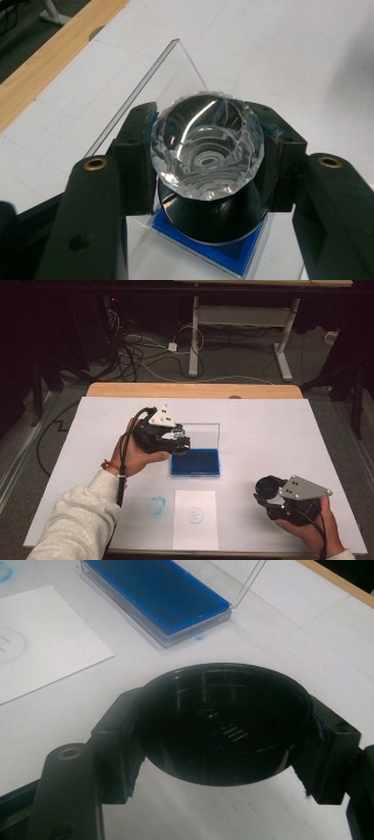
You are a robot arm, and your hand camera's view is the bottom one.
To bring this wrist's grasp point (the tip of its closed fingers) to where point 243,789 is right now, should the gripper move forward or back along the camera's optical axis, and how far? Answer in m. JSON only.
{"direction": "forward", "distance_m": 0.047}

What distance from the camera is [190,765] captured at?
0.264 ft

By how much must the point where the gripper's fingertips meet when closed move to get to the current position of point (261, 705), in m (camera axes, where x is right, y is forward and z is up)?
(0.022, 0.002, 0.006)

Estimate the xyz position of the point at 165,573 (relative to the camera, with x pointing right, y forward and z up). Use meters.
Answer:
(-0.022, 0.264, 0.132)

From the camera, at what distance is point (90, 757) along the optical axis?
2.73 inches

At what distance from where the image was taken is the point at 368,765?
2.52 inches

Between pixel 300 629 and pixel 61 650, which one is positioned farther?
pixel 300 629

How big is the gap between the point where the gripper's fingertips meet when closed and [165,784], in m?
0.062

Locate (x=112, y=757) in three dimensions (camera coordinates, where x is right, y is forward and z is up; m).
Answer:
(-0.022, 0.075, -0.017)

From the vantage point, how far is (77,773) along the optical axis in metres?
0.064

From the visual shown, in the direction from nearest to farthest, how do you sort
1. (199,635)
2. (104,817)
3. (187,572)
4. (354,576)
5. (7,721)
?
(104,817)
(7,721)
(199,635)
(187,572)
(354,576)

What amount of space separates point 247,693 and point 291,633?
0.611 ft

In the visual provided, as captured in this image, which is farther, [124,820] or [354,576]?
[354,576]

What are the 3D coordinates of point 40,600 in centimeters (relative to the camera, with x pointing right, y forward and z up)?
(-12.9, 22.5, 8.8)

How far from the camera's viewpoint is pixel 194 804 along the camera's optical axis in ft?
0.485

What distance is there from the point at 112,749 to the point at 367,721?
0.227 meters

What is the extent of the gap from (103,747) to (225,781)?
0.128 feet

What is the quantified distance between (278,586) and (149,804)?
1.032ft

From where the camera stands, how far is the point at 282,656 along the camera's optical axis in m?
0.245

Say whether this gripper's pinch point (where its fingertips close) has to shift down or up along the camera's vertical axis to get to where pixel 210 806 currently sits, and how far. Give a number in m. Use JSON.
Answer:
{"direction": "down", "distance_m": 0.054}

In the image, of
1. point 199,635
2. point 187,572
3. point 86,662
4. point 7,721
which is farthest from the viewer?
point 187,572

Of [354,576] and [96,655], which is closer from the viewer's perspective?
[96,655]

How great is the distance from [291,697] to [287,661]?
154mm

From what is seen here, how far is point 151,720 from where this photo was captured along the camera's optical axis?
0.107 meters

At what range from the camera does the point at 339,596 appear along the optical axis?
34.7cm

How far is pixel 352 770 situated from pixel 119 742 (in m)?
0.068

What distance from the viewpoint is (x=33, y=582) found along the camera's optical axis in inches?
9.37
